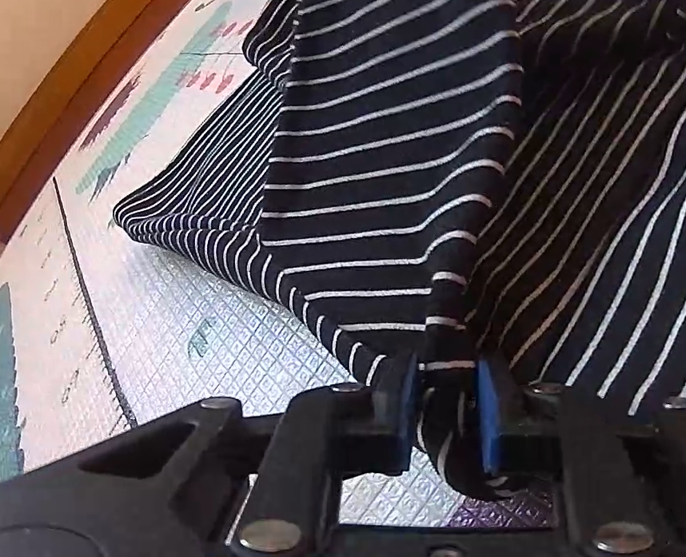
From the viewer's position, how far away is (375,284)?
168mm

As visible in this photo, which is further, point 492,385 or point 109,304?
point 109,304

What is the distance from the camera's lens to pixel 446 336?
145mm

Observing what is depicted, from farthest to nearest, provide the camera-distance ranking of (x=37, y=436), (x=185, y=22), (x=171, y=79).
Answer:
1. (x=185, y=22)
2. (x=171, y=79)
3. (x=37, y=436)

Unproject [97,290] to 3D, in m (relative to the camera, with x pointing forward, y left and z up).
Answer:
(0.411, 0.181, -0.012)

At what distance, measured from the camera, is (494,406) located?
10.3cm

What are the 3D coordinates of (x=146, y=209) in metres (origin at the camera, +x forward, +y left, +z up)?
(0.374, 0.129, 0.042)

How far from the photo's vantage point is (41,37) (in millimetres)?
1364

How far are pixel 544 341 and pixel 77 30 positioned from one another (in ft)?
5.332

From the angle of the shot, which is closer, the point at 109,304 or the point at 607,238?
the point at 607,238

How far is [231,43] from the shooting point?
51.9 cm

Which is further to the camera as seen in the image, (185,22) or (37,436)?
(185,22)

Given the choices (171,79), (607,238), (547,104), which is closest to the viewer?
(607,238)

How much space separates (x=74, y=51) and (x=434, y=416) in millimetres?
1620

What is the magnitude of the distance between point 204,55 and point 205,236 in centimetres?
35.3

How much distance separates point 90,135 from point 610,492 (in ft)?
2.881

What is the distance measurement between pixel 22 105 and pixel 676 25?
1634mm

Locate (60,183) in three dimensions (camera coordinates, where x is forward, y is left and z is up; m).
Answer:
(0.771, 0.405, 0.123)

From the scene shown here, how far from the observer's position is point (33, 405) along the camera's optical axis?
15.80 inches

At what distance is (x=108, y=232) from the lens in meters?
0.464

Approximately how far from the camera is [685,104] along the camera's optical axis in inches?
5.83

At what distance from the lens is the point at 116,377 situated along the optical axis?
31.5 cm

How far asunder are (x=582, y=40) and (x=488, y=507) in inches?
6.07
